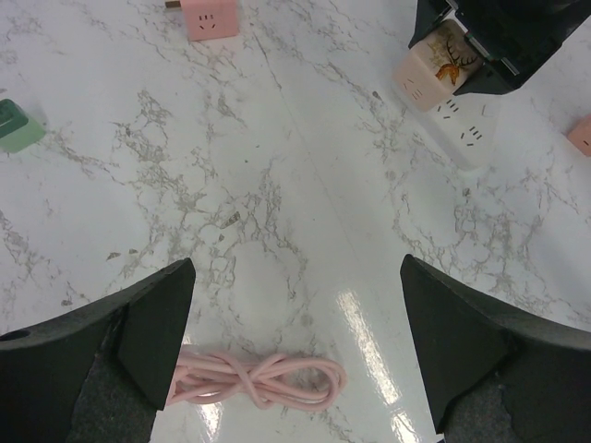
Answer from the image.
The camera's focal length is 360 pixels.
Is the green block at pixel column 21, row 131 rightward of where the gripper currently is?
nope

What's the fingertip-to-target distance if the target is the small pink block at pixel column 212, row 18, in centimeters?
37.7 cm

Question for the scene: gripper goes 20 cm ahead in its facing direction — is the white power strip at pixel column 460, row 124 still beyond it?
yep

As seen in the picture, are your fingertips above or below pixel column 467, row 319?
above

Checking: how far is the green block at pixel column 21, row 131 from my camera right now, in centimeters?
36.5 cm

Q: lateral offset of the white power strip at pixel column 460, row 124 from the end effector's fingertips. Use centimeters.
18.8 cm to the right

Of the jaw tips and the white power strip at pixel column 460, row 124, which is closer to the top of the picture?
the white power strip at pixel column 460, row 124

